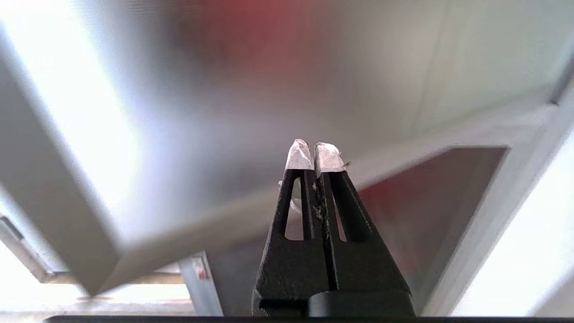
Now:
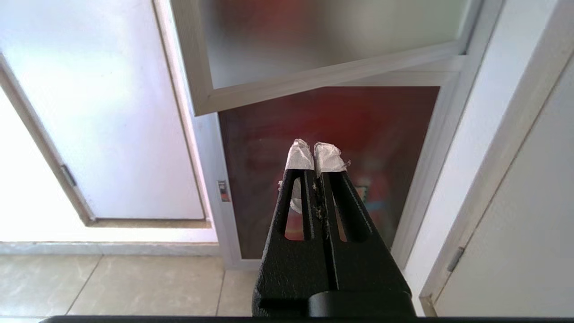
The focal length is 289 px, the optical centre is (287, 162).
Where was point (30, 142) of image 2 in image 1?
out of view
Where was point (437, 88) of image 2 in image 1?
[503, 150]
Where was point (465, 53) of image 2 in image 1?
[555, 102]
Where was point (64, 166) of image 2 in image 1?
[5, 218]
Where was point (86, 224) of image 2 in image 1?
[41, 280]
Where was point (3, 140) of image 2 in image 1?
out of view
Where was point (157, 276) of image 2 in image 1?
out of view
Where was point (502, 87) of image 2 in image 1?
out of view
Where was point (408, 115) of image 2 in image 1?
[456, 181]
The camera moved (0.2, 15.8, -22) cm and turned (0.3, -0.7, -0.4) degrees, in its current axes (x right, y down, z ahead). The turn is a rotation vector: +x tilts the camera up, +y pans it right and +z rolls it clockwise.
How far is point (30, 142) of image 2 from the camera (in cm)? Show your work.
Same point in image 1: out of view, so can't triangulate
Depth ≈ 102.9 cm
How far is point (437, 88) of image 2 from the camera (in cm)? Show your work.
Same point in image 1: (503, 150)
Lens distortion: small
With the camera's turn undone = (503, 150) rotated by (-0.3, 0.7, 0.4) degrees = (509, 153)
Shift in x = 509 − 437 = 72 px
Pixels from centre = 509 − 287 = 222 px
Depth = (focal length × move right − pixels from centre × move ahead) ÷ shift = (289 × 0.2 − 222 × (-22)) ÷ 72 = (57.8 − (-4884)) ÷ 72 = 4941.8 ÷ 72 = 68.6 cm
